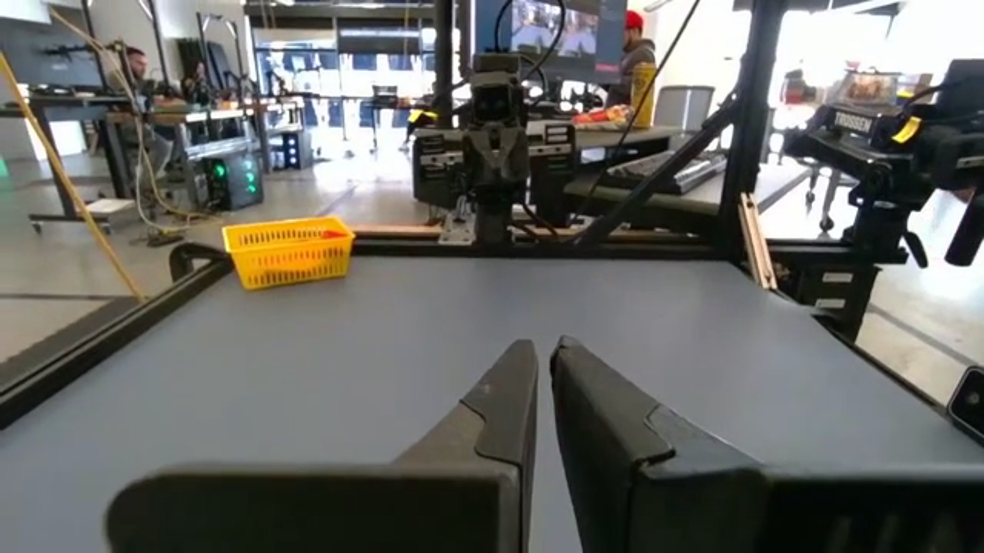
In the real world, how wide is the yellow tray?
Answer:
5.4 inches
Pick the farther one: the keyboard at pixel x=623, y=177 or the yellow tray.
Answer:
the keyboard
